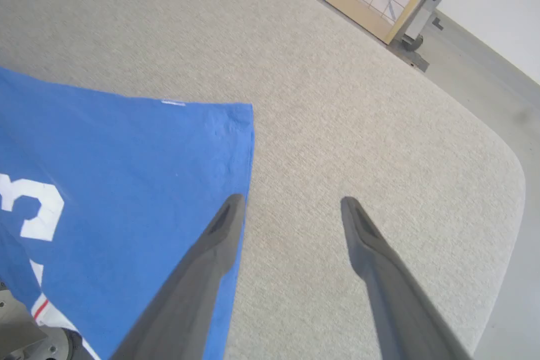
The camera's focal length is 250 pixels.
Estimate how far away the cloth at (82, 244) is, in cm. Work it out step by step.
Real size: about 22.7 cm
Endpoints: (67, 326), (110, 93)
Size in pixels = sqrt((110 - 67)^2 + (326 - 93)^2) = 237 px
Depth = focal length * real size / size in pixels = 250 * 22.7 / 237 = 23.9 cm
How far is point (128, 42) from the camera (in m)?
0.283
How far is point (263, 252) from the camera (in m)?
0.252
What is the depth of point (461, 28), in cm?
82.6
